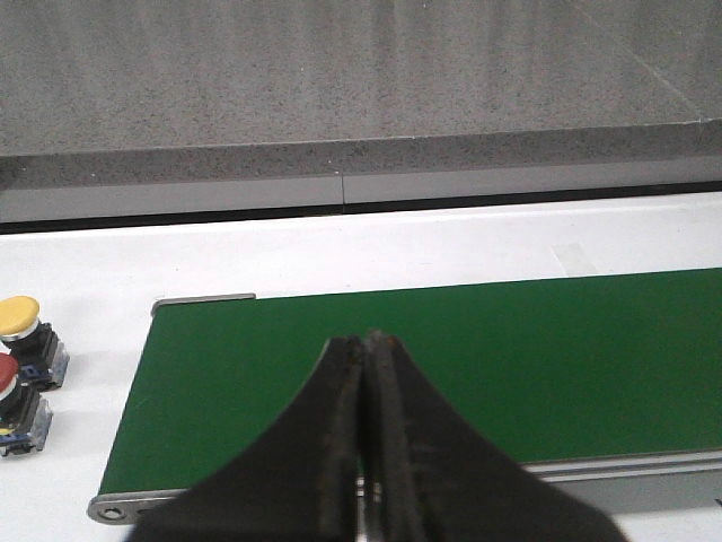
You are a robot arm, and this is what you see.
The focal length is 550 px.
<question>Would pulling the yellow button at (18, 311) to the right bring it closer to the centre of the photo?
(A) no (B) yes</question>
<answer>(B) yes</answer>
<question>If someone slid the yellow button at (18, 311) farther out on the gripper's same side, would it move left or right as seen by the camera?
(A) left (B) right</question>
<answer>(A) left</answer>
